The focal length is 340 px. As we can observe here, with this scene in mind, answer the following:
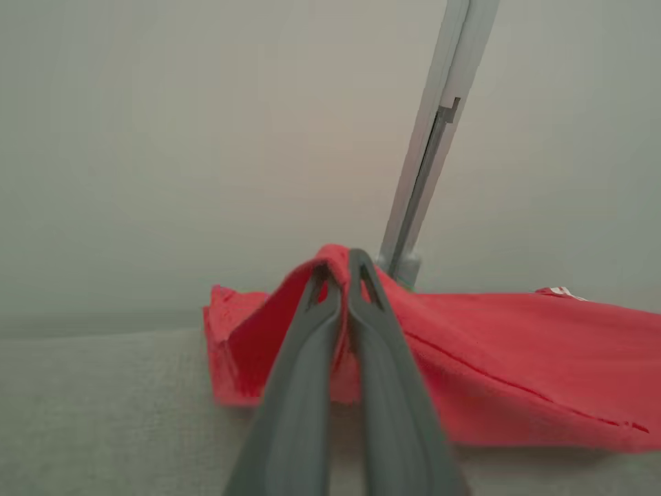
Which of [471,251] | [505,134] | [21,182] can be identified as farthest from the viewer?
[471,251]

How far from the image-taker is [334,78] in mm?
387

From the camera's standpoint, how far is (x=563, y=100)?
1.466ft

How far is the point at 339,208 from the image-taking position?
1.584 ft

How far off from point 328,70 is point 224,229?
0.245 metres

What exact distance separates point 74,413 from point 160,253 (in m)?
0.300

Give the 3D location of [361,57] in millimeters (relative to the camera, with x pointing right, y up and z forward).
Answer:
(35, 220, 379)

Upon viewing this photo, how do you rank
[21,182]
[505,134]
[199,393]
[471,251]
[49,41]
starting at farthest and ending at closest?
1. [471,251]
2. [505,134]
3. [21,182]
4. [49,41]
5. [199,393]

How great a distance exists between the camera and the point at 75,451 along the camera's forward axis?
0.591ft

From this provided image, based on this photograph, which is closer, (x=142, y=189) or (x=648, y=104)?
(x=142, y=189)

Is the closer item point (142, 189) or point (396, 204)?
point (142, 189)

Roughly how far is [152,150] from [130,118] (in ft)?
0.129

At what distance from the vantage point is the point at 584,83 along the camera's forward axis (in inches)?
17.23

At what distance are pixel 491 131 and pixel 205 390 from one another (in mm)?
466

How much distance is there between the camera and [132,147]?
393 mm

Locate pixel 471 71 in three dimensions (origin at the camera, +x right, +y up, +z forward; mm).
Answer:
(180, 225, 410)

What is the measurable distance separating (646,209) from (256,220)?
0.721 m

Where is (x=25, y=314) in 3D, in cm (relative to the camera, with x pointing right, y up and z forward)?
(-43.5, -9.5, 49.0)

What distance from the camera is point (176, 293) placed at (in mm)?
514

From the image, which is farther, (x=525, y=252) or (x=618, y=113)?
(x=525, y=252)

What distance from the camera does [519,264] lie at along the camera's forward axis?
2.024 feet

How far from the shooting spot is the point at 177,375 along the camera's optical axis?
232mm

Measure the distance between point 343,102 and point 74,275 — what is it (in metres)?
0.428
